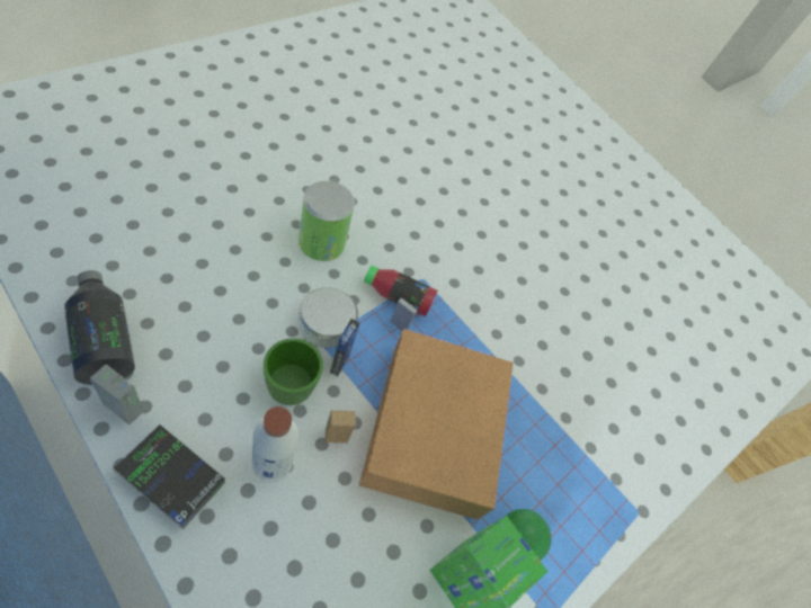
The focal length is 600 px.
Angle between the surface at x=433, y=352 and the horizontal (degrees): 0°
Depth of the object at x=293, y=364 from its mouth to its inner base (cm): 5.9 cm
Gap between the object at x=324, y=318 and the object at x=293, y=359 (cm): 3.1 cm
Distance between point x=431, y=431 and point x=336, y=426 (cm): 12.2 cm
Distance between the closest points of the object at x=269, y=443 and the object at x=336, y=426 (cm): 4.7 cm
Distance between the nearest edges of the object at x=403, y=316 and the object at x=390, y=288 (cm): 1.7 cm
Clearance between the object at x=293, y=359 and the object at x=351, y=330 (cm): 1.8 cm
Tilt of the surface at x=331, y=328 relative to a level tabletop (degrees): 0°
